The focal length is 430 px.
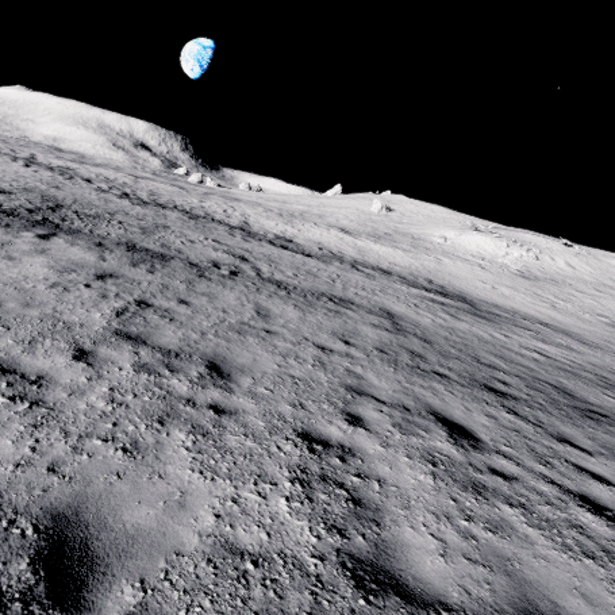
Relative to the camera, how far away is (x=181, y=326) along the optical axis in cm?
920

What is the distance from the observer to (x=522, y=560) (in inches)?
177

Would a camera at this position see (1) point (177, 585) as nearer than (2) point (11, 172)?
Yes

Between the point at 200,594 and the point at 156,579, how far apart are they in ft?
1.16

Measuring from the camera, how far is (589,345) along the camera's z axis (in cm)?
2039

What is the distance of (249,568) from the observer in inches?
149

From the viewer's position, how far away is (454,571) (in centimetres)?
418

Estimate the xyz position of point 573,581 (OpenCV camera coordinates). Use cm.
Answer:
(274, 280, 434)

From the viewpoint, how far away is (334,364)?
9.11m

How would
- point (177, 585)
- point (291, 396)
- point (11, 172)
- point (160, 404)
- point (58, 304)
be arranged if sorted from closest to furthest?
point (177, 585)
point (160, 404)
point (291, 396)
point (58, 304)
point (11, 172)

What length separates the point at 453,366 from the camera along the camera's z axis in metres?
11.0

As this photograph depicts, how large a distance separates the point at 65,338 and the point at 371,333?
7.51 meters

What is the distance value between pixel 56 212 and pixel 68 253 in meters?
7.55

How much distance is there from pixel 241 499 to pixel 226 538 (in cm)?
53

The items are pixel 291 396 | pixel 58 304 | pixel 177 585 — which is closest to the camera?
pixel 177 585

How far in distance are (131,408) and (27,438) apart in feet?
3.77

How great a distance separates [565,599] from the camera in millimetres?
4093

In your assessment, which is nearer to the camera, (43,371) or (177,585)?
(177,585)

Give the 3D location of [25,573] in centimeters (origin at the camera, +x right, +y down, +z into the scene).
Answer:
(-193, 183, 339)

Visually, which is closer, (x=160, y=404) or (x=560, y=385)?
(x=160, y=404)

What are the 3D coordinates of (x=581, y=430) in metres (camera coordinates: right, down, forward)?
(5.78, 2.58, 8.66)

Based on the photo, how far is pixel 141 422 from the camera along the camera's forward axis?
554 centimetres

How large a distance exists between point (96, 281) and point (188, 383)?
213 inches
